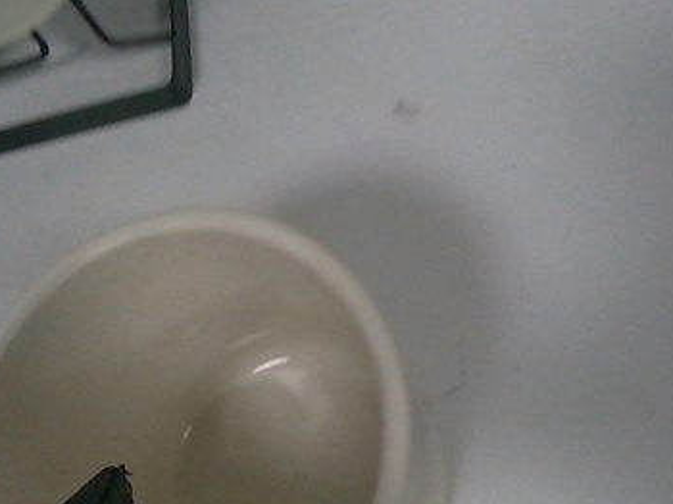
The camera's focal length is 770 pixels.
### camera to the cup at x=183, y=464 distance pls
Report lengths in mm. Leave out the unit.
228

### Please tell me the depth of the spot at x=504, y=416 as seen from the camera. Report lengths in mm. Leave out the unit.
213

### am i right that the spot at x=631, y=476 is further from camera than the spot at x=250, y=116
no

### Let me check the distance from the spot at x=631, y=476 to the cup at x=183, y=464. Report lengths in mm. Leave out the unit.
128

